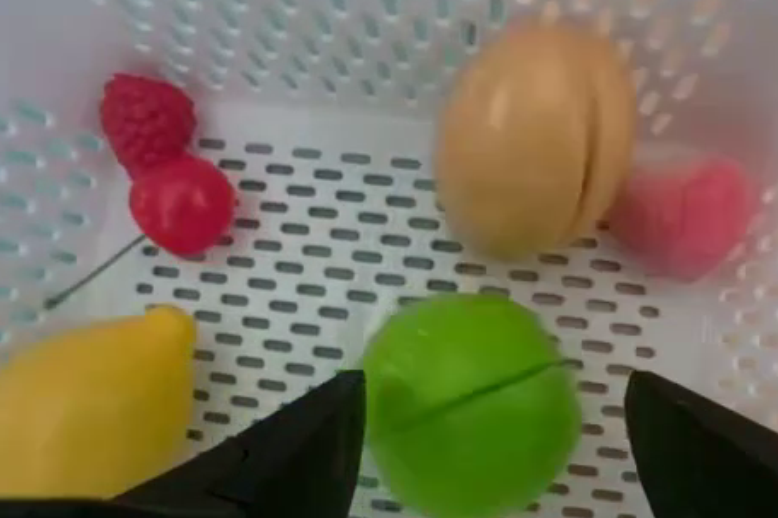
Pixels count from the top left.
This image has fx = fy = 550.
Can you tell me whether moving the gripper 1.6 inches forward would bring its fingertips beyond the peach? Answer yes or no. Yes.
what side of the gripper is the lemon on, horizontally speaking, in this image? Left.
Across the image, toward the peach, which way does the lemon need to go? Left or right? Right.
Should the lemon go down or up in the frame in order to reach the peach? Up.
